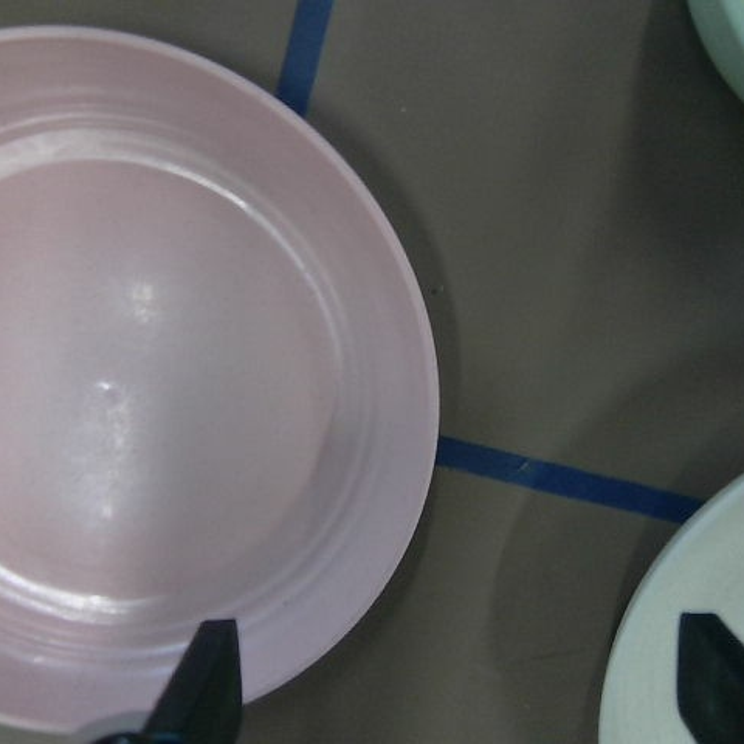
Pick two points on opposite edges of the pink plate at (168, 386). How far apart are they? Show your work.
True span ≈ 18.8 cm
Edge pixels: (167, 47), (167, 671)
Span in the image = 671 − 47 = 624 px
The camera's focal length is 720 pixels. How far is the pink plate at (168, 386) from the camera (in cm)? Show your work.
Distance from the camera = focal length × true span / span in the image = 720 × 18.8 / 624 = 21.7 cm
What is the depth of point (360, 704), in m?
0.248
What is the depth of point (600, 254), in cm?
22.2
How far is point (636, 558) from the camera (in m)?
0.242
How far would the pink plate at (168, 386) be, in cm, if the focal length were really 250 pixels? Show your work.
Distance from the camera = focal length × true span / span in the image = 250 × 18.8 / 624 = 7.5 cm
